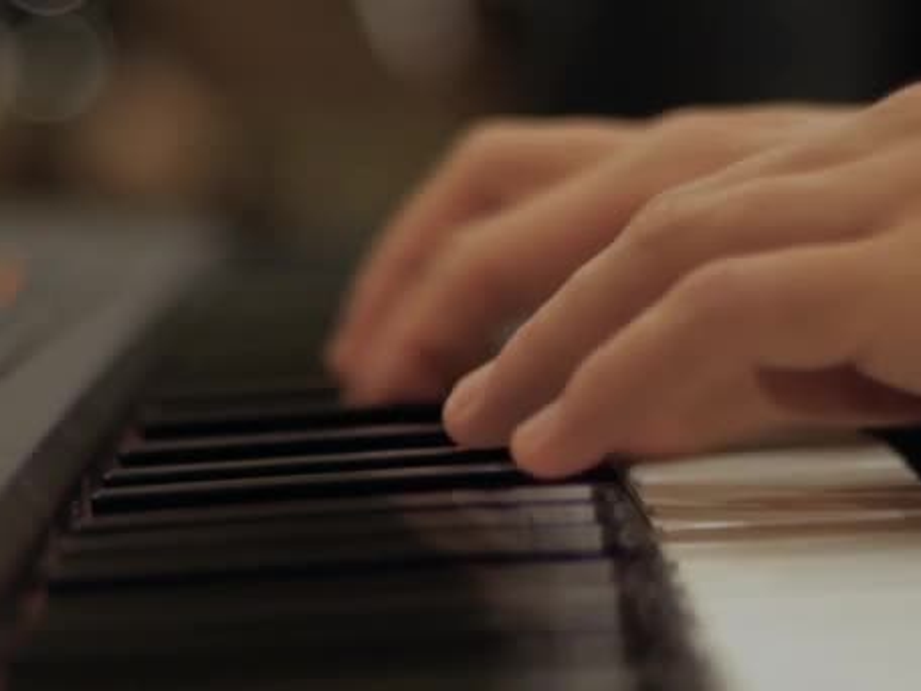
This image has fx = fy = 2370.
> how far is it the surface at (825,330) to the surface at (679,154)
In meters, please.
Approximately 0.101 m
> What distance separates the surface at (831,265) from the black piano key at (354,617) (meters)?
Approximately 0.101 m
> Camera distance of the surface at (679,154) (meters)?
Approximately 0.482 m
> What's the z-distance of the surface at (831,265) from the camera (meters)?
Approximately 0.386 m
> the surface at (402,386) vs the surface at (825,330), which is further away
The surface at (402,386)
